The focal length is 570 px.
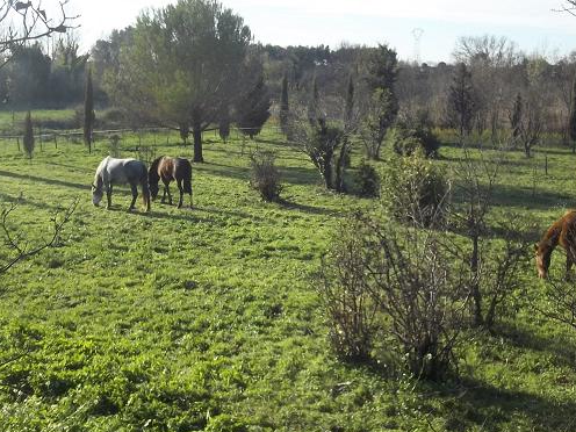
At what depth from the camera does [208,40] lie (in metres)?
25.0

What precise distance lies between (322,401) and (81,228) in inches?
349

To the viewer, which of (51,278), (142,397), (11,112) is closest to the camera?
(142,397)

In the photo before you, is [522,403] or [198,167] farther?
[198,167]

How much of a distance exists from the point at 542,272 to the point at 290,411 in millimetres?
5811

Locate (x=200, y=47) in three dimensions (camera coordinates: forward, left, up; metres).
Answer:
(24.79, 3.79, 7.31)

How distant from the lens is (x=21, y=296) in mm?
8613

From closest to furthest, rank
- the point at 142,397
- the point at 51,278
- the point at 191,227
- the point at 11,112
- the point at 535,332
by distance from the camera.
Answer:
the point at 142,397, the point at 535,332, the point at 51,278, the point at 191,227, the point at 11,112

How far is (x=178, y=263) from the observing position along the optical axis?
10.3 m

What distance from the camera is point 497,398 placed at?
5.56 meters

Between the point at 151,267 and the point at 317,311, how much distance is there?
356 cm

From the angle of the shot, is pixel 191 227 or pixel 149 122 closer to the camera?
pixel 191 227

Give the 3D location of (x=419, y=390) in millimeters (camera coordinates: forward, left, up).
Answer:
(5644, -1312, -1739)

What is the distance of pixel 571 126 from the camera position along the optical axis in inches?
1230

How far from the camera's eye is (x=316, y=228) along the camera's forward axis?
12.8m

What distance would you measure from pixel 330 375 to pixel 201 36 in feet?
70.7

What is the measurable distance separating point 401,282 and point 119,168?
11.1 metres

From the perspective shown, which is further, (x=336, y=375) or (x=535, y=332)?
(x=535, y=332)

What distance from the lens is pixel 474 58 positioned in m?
49.1

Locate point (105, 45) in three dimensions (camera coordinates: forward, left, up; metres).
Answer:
(46.88, 14.85, 13.83)

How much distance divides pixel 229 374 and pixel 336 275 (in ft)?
5.55

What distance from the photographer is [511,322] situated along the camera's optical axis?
7529 mm

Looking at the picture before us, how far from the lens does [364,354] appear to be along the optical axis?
20.6ft
